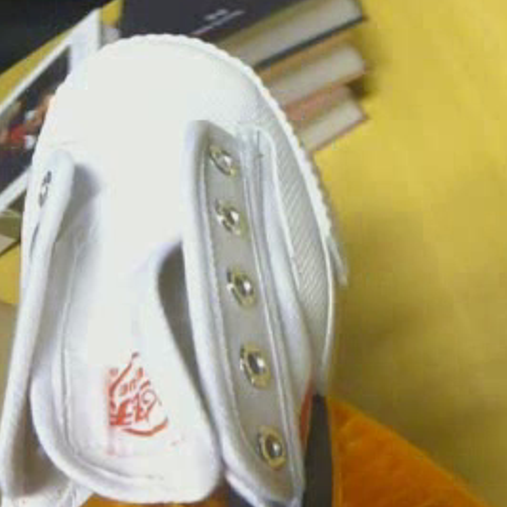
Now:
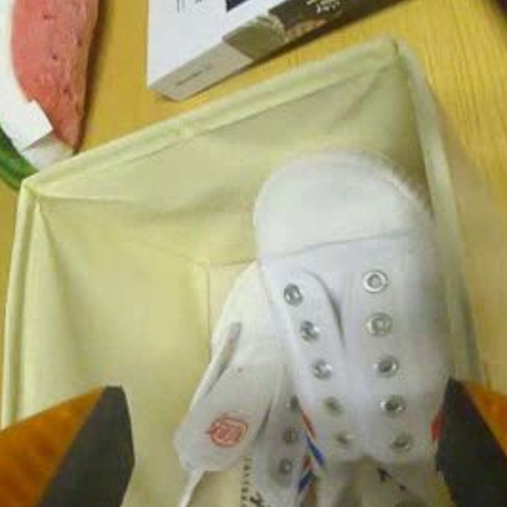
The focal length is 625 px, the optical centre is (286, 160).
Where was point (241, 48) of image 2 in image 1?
[0, 232]
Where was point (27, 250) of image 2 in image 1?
out of view
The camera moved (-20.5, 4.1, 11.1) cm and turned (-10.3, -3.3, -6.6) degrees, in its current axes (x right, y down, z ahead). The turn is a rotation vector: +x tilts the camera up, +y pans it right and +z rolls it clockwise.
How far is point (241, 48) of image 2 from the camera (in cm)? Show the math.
Same point in image 1: (0, 232)
Lens distortion: too large to triangulate
Depth ≈ 44.4 cm
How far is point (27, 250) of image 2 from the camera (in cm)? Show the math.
Same point in image 1: out of view, so can't triangulate
Depth ≈ 26.7 cm
